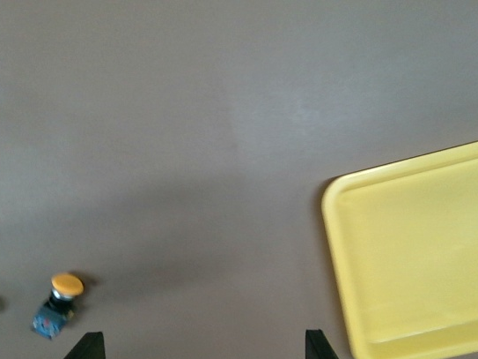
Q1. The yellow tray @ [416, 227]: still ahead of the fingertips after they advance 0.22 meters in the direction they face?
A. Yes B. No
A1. A

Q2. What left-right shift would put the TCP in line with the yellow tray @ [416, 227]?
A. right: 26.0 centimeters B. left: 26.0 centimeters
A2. A

